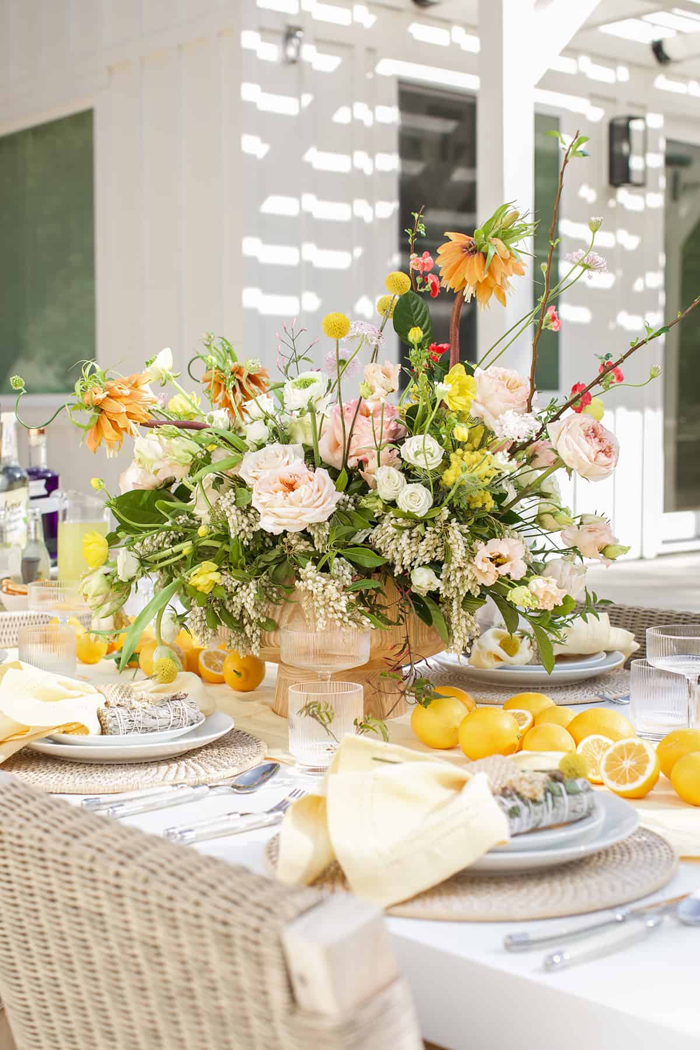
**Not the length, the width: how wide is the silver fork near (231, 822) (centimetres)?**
2.3 centimetres

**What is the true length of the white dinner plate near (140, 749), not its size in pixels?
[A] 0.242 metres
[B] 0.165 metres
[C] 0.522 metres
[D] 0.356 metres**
A

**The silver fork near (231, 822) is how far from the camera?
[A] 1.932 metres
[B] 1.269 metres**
A

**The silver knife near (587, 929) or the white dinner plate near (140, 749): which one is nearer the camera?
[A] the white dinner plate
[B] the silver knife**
B

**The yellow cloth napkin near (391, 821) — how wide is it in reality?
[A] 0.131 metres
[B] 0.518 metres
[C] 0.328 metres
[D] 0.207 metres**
D

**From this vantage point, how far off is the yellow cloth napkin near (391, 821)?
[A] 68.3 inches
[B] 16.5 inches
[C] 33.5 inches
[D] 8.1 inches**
A

